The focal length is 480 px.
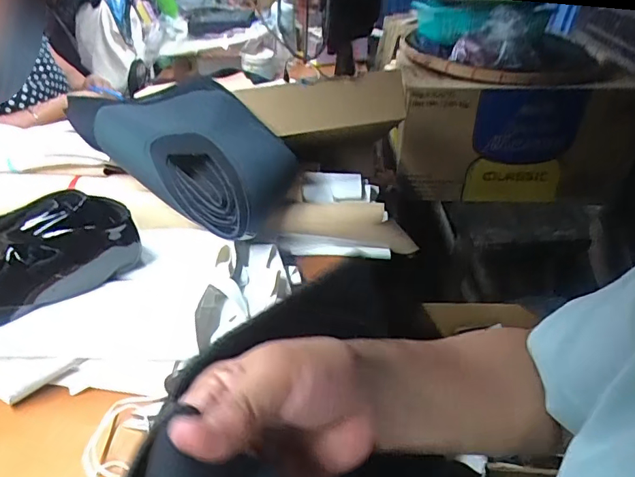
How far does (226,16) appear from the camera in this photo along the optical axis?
150.9 centimetres

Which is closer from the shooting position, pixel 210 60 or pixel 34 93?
pixel 34 93

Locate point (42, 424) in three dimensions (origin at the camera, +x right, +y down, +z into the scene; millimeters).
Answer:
(-256, 174, 446)

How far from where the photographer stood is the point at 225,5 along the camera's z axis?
58.32 inches

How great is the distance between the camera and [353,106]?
743 millimetres

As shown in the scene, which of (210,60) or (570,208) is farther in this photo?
(210,60)

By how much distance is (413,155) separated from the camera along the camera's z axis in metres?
1.151

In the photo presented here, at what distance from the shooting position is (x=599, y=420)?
276mm

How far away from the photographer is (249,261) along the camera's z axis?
56.1 centimetres

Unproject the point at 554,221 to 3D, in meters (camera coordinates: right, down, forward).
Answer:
(0.570, -0.040, 1.150)

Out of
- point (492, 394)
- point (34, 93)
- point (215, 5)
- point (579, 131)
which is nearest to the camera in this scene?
point (492, 394)

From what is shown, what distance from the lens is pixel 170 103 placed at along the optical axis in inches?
22.87

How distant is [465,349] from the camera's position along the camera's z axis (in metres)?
0.328

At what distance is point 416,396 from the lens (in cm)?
27.2

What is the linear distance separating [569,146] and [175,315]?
1.071 m

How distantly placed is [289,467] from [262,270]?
0.333 meters

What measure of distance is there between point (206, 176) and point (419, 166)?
2.570ft

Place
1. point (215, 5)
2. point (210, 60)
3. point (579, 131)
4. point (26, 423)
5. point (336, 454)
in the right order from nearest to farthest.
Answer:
point (336, 454) < point (26, 423) < point (579, 131) < point (210, 60) < point (215, 5)

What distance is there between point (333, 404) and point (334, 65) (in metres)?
1.288

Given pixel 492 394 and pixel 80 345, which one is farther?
pixel 80 345

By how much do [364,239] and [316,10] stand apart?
70.6 centimetres

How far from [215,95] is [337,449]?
0.498 meters

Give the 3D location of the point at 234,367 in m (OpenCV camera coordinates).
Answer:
(-0.040, 0.062, 0.231)
